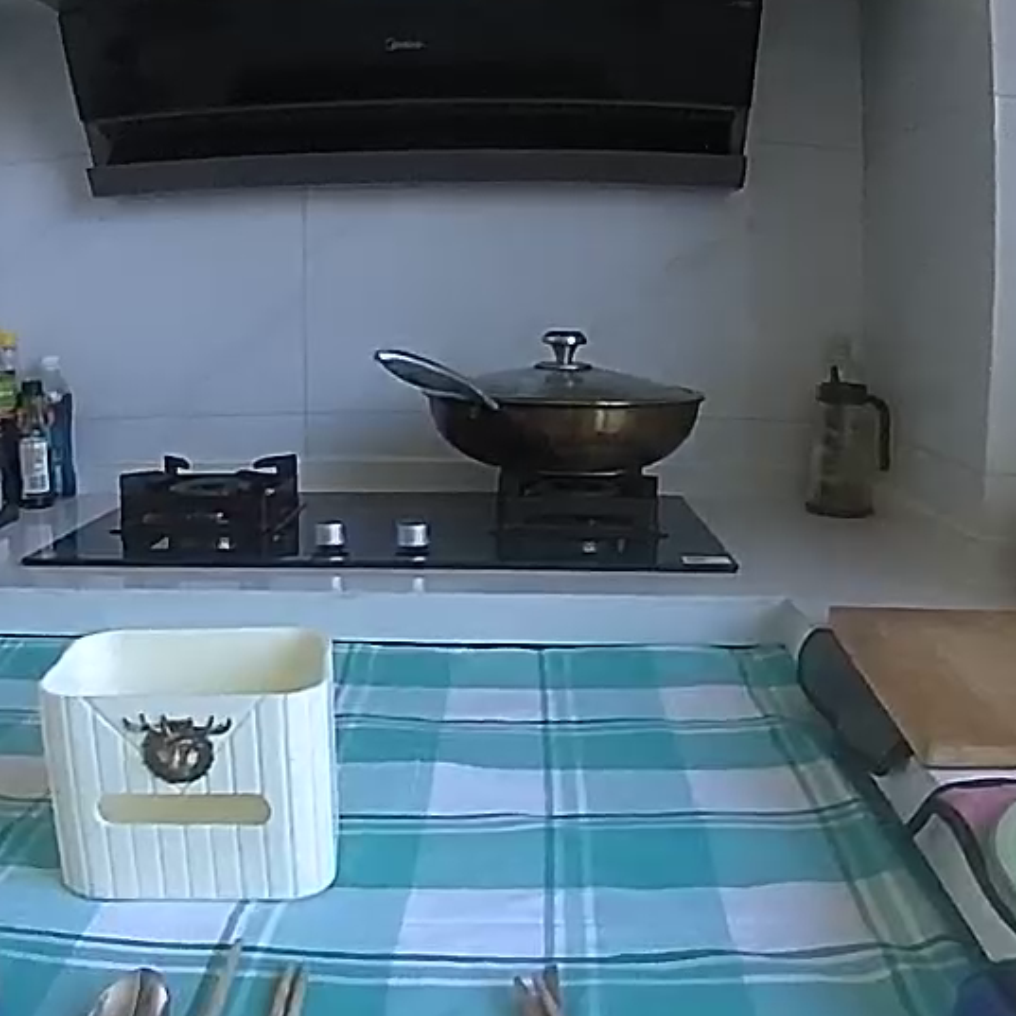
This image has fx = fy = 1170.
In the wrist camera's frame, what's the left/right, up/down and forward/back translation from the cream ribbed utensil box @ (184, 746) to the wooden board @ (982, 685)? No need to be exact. 50 centimetres to the right, 2 centimetres up, 13 centimetres forward
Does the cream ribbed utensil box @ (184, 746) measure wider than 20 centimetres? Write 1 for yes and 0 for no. 0
